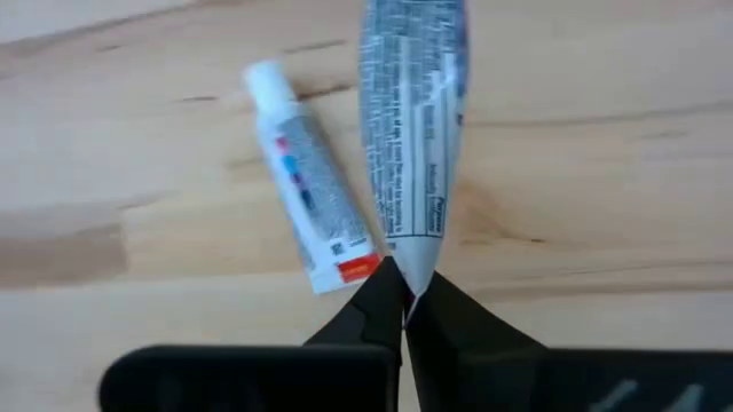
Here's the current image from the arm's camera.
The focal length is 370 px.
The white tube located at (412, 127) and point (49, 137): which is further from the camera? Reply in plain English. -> Point (49, 137) is the farther one.
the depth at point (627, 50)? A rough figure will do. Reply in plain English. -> 14 centimeters from the camera.
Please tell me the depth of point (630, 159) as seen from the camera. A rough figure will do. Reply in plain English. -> 14 centimeters, roughly.
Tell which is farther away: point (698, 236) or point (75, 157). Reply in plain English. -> Point (75, 157) is more distant.
